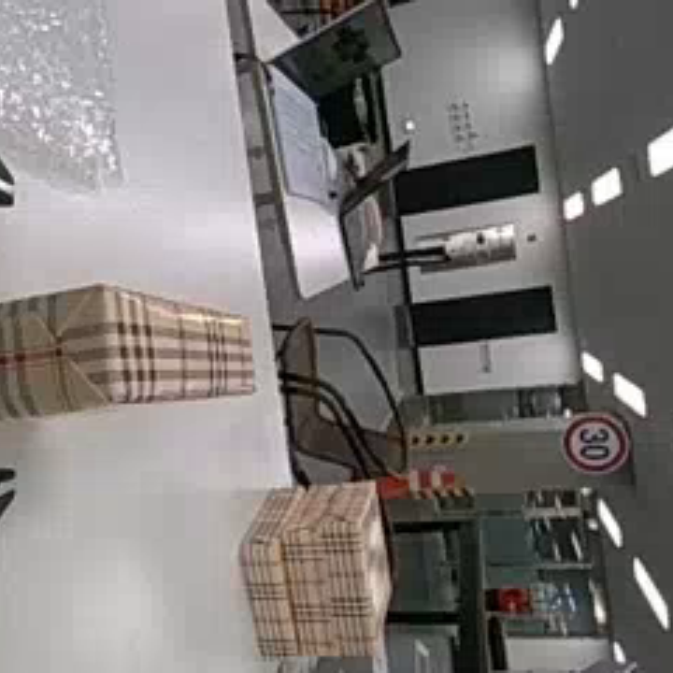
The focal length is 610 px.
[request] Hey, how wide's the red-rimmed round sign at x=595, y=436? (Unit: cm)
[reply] 43.4cm
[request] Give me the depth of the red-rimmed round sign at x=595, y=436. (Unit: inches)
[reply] 171.5in
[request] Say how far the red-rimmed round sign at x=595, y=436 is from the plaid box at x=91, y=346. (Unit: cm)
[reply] 488.9cm
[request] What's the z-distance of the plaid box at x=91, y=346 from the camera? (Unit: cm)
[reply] 14.6cm
